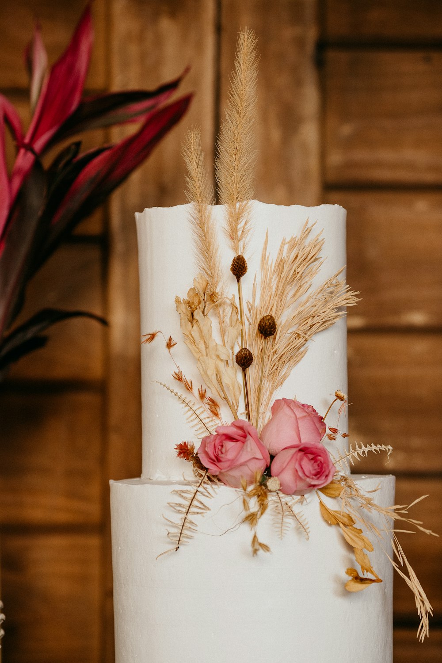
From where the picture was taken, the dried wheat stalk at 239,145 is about 0.732 m away.
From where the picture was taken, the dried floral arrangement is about 0.722 m away.
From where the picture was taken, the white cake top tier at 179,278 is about 0.752 m away.
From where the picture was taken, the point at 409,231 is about 1.002 m away.
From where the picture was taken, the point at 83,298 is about 0.986 m away.
